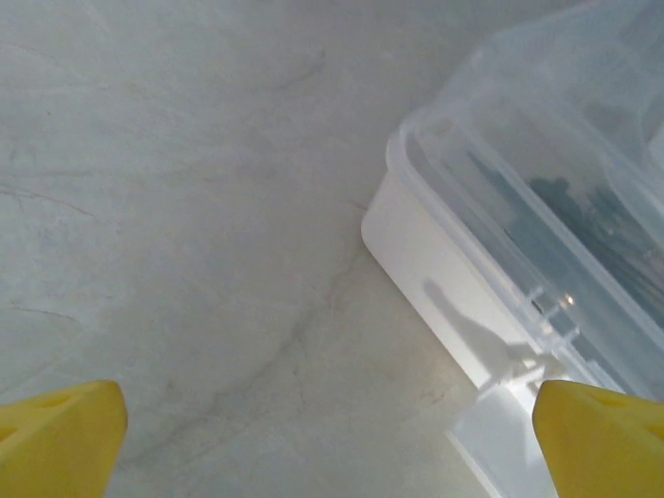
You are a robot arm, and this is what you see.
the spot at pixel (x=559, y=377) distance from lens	15.2 cm
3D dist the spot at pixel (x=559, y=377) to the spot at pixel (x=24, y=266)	23.3 cm
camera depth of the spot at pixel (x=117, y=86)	24.5 cm
